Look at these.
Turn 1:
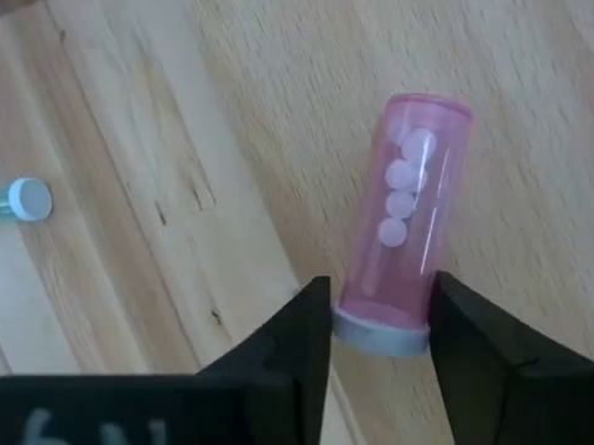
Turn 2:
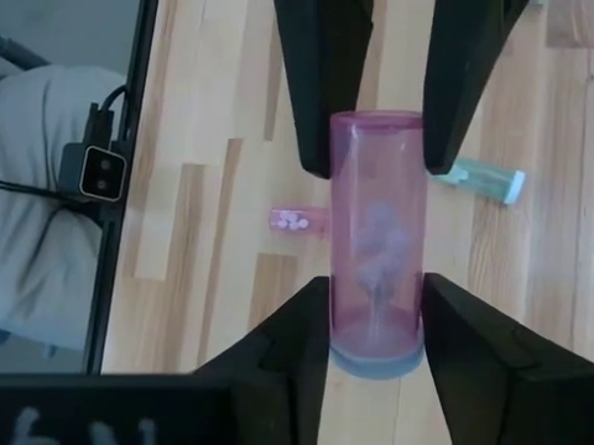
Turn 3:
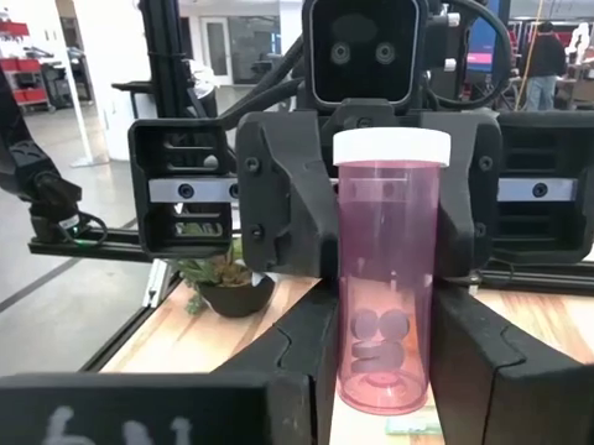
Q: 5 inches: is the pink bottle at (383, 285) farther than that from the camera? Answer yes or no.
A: no
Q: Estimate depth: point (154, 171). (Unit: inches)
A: approximately 6.5 inches
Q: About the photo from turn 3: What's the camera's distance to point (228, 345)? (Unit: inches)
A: approximately 18.3 inches
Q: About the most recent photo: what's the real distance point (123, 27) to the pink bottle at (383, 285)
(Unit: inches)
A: approximately 168.6 inches
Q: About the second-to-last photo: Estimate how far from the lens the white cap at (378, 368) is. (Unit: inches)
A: approximately 3.7 inches
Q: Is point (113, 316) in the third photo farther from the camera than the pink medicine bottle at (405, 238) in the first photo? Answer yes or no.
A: yes
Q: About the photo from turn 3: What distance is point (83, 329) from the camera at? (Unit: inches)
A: approximately 73.1 inches
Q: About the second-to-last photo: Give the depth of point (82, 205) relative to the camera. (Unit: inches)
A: approximately 28.1 inches
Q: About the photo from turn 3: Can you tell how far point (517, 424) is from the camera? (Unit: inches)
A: approximately 2.1 inches
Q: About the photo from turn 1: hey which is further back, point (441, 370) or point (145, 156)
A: point (145, 156)
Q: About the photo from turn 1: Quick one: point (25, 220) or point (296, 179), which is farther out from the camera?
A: point (25, 220)
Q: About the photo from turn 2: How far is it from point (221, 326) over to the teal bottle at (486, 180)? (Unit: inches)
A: approximately 9.9 inches
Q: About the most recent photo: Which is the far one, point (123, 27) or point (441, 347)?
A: point (123, 27)
